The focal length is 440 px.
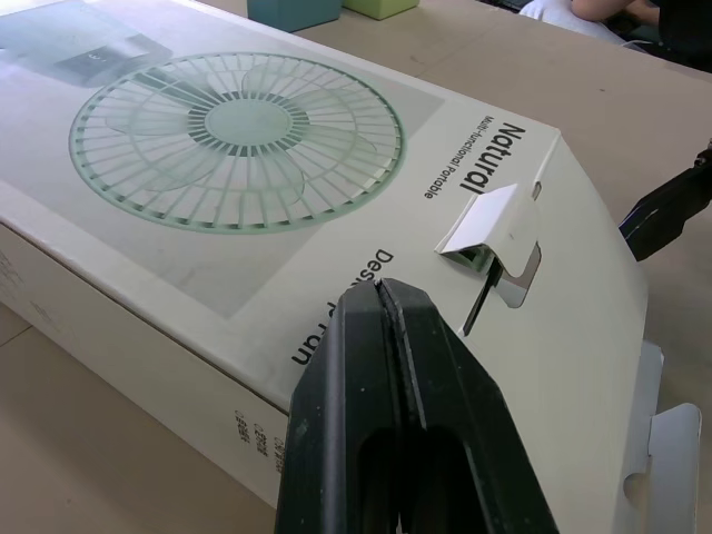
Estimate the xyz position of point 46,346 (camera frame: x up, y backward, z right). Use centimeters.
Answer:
(-3.2, -17.2, -12.3)

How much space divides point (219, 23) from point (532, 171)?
15.5 centimetres

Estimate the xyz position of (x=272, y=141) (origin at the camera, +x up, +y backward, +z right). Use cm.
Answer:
(4.1, -14.4, -2.8)

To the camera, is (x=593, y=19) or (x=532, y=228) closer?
(x=532, y=228)

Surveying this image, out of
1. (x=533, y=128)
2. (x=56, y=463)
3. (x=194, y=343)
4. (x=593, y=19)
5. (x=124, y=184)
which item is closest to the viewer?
(x=194, y=343)

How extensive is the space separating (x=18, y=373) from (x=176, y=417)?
0.247 ft

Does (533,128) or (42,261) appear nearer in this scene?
(42,261)

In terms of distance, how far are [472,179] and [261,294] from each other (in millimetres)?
80

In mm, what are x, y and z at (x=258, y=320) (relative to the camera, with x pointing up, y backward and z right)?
(-12, -98, -22)

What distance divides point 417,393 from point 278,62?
0.531 ft

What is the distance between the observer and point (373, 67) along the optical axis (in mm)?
187

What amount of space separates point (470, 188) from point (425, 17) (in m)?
0.442

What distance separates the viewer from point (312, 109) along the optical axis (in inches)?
6.28

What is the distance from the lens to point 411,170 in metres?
0.142

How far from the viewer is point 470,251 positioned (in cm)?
12.2

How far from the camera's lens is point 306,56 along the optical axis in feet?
0.615

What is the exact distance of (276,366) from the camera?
3.62 inches

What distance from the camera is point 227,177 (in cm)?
13.0

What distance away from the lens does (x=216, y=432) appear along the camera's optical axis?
4.94 inches

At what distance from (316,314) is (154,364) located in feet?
0.165

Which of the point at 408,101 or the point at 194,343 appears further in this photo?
the point at 408,101

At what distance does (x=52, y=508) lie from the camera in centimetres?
13.6

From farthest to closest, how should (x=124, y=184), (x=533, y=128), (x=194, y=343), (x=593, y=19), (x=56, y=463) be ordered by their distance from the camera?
(x=593, y=19) → (x=533, y=128) → (x=56, y=463) → (x=124, y=184) → (x=194, y=343)
